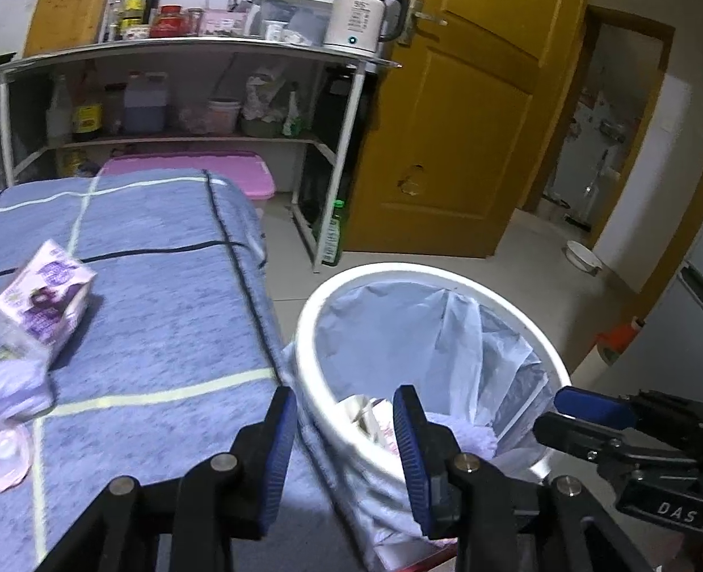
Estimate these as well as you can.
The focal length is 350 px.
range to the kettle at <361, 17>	27.6 inches
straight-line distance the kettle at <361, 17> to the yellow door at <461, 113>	22.1 inches
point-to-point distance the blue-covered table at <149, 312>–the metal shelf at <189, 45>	31.7 inches
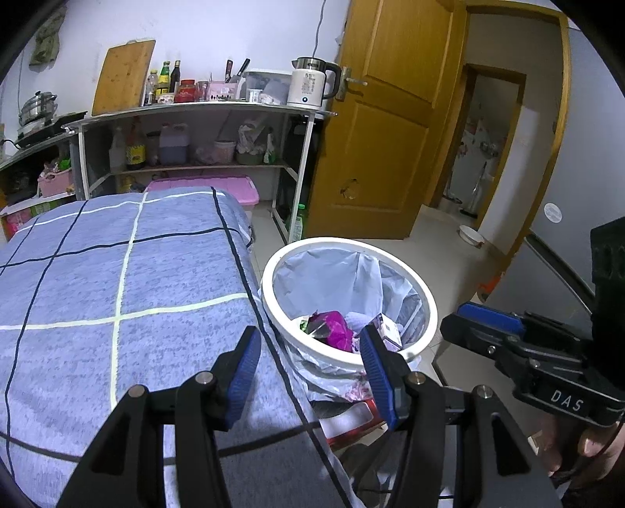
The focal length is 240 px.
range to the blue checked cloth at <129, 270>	9.9 inches
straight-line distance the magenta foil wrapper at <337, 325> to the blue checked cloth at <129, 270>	10.7 inches
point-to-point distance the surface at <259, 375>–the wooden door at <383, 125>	51.4 inches
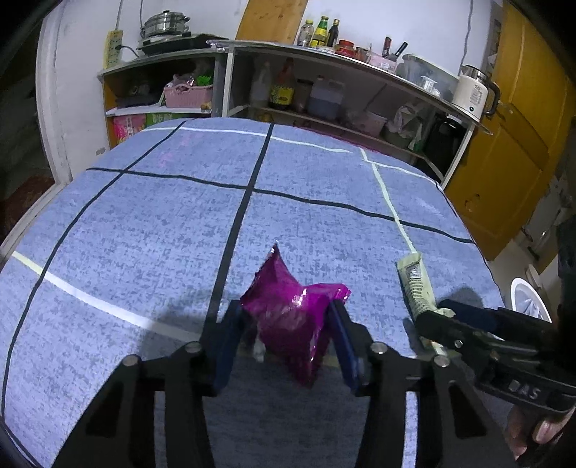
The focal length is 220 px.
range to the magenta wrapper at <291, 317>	3.8 inches
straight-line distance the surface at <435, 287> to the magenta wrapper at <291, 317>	6.1 inches
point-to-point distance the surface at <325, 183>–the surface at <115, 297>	9.4 inches
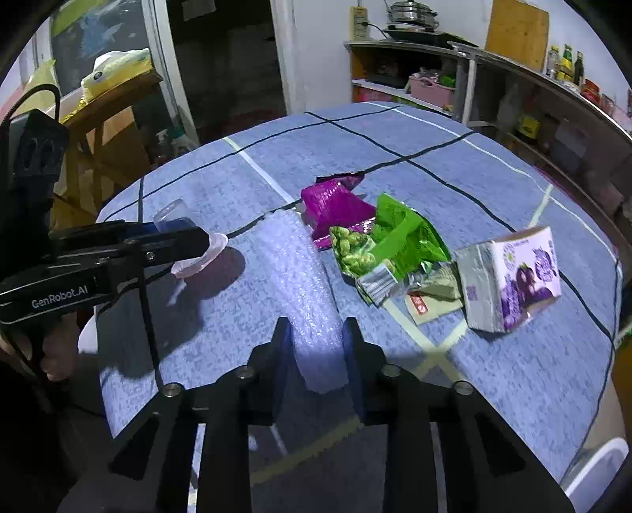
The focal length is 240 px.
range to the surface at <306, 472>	3.5 inches
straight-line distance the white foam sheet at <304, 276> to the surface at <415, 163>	8.6 inches
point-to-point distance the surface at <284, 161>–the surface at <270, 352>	9.5 inches
